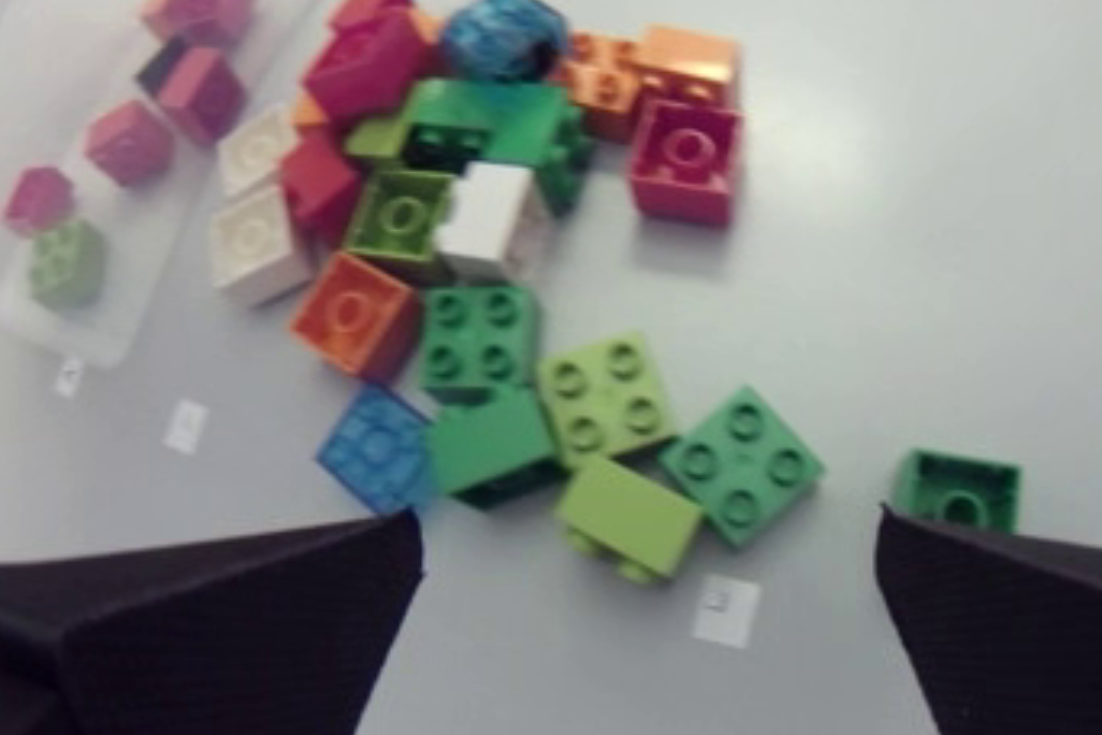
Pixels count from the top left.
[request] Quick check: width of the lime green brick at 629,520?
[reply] 2.1 cm
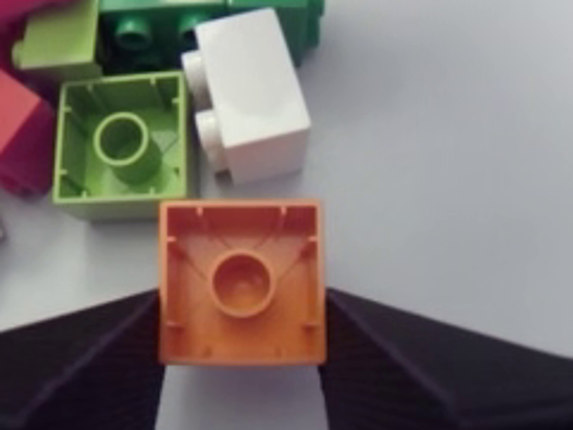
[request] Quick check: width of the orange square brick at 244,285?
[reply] 3.2 cm
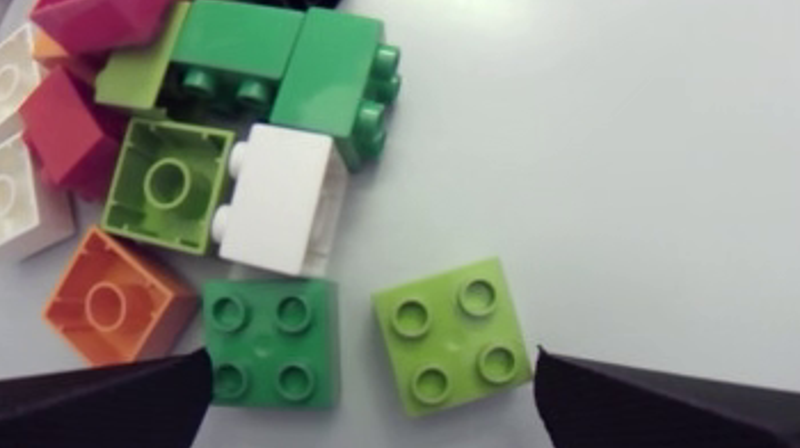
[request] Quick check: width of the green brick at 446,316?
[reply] 3.1 cm
